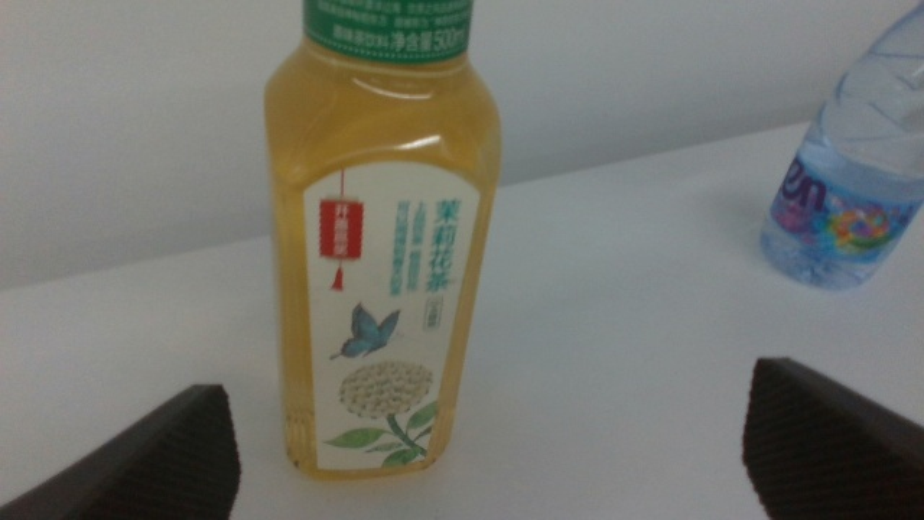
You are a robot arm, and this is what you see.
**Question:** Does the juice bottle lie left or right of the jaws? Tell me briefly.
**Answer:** Should be left.

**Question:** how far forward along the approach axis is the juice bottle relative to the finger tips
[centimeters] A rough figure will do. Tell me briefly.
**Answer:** 6 cm along the approach axis.

